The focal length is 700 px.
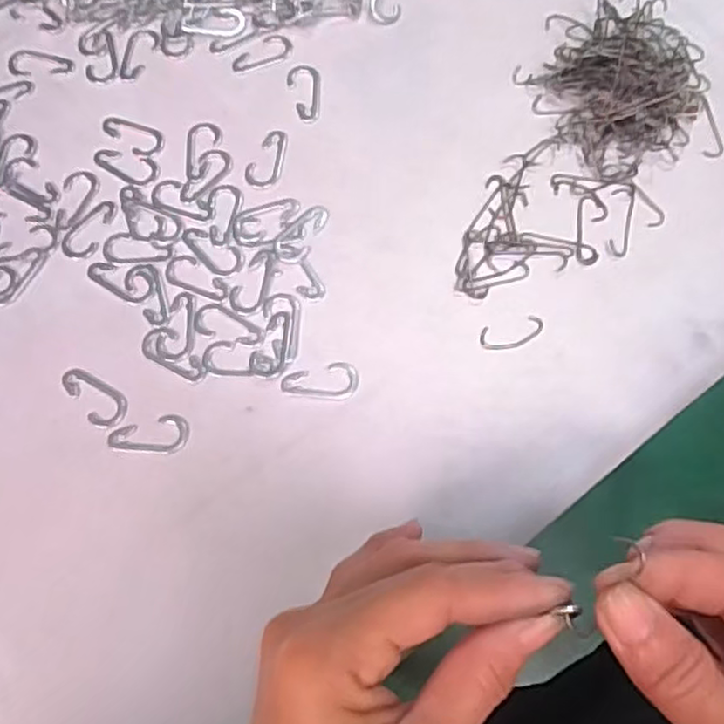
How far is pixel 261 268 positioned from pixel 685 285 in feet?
0.722

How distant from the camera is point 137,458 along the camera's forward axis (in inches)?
13.00

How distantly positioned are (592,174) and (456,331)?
0.121 m

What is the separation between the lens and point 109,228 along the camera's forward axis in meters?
0.366

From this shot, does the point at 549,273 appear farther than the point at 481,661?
Yes

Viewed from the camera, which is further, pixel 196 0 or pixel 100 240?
pixel 196 0

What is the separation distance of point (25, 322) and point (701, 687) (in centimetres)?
32.9

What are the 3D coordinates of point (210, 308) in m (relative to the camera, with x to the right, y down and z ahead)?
(-0.077, -0.027, 0.353)

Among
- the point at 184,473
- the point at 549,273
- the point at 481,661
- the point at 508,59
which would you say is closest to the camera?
the point at 481,661

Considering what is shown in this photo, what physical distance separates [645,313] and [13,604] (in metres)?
0.328

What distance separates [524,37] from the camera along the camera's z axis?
406mm

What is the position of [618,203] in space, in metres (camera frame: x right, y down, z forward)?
(0.138, -0.085, 0.375)

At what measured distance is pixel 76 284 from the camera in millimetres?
357

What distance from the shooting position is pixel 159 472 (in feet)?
1.079

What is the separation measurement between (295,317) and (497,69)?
0.190 m

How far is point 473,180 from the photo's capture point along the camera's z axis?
37.8 cm

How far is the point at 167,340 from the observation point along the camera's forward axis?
34.8 cm

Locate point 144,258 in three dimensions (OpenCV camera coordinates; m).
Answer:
(-0.113, -0.054, 0.362)

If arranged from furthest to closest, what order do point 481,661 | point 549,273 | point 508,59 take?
point 508,59
point 549,273
point 481,661

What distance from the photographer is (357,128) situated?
0.389m

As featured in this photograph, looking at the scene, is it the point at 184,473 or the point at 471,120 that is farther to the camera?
the point at 471,120

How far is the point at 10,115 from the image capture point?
0.386m

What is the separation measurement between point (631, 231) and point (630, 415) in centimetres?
10.2
